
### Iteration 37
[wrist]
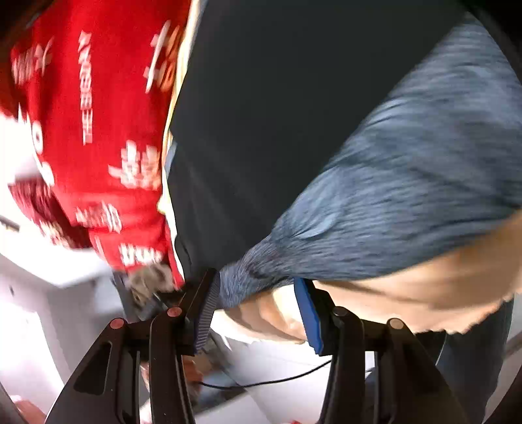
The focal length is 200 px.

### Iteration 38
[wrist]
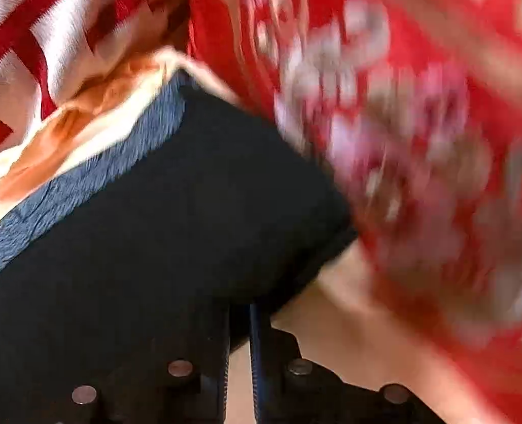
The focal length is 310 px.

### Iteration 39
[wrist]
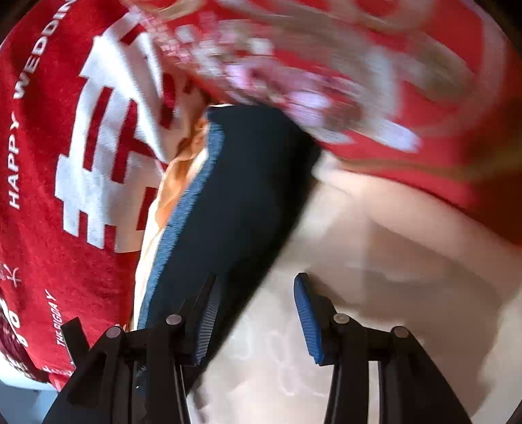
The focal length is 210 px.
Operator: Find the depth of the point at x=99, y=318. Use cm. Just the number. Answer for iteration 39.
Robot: 31.7
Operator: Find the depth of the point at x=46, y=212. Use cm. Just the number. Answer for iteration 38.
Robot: 16.6
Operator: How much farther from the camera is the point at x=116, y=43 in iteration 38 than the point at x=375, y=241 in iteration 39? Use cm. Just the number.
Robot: 9.3
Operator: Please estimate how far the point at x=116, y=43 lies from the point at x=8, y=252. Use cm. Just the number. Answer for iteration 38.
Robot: 16.7
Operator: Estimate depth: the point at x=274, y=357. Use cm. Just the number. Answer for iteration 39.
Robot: 11.7
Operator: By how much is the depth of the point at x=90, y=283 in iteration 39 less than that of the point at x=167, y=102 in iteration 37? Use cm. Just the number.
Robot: 8.6
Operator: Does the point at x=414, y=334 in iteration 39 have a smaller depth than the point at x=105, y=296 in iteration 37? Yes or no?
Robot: yes
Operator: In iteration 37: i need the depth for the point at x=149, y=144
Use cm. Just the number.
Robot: 44.1
